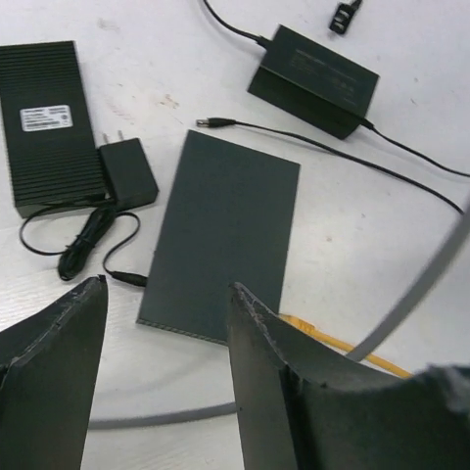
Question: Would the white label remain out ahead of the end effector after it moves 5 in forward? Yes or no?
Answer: Yes

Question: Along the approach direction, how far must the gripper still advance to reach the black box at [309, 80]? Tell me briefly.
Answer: The black box at [309, 80]: 10.3 in.

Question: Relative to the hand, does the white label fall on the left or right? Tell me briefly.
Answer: Confirmed: left.

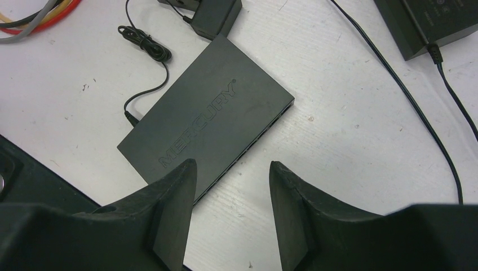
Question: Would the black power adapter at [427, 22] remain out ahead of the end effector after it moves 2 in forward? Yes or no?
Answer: Yes

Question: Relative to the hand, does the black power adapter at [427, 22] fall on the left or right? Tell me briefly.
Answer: Confirmed: right.

